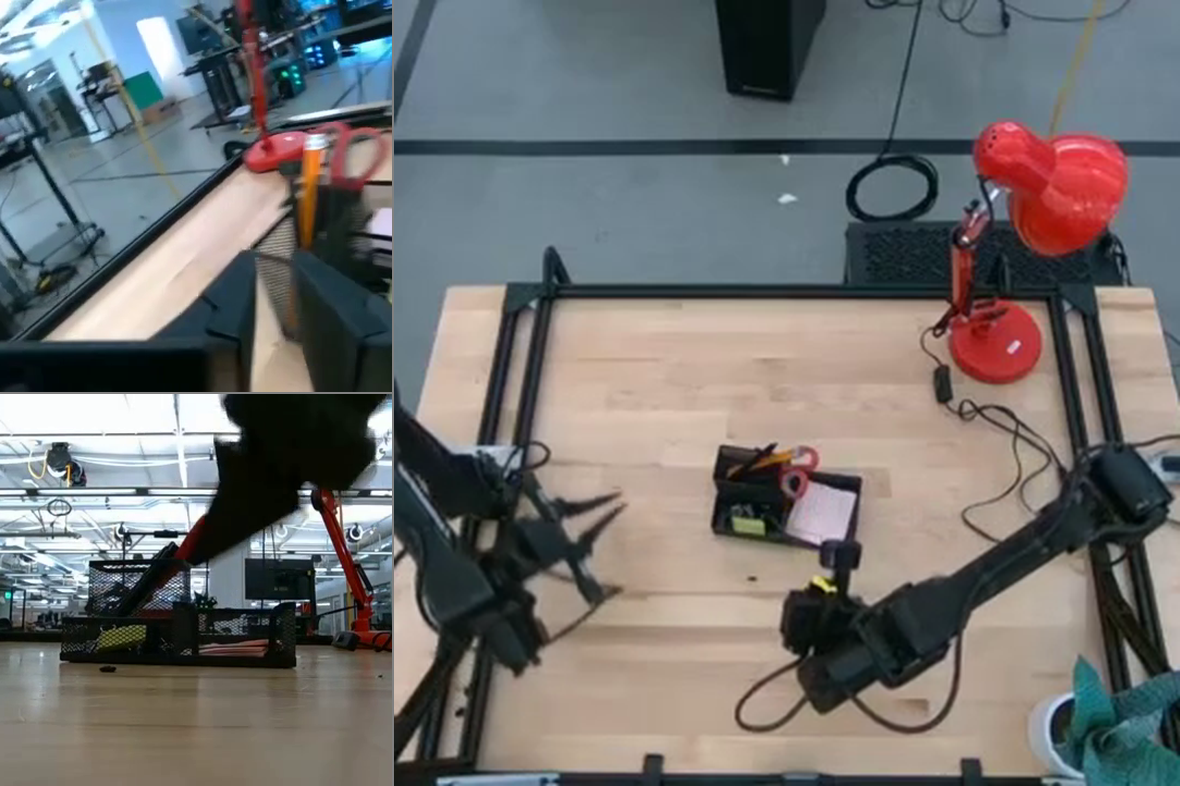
How far should I advance the hand so its fingertips are level with the pencil near (310, 196)?
7.7 in

Is the pencil near (310, 196) left or right of the gripper, and by how much?
2.2 in to the right

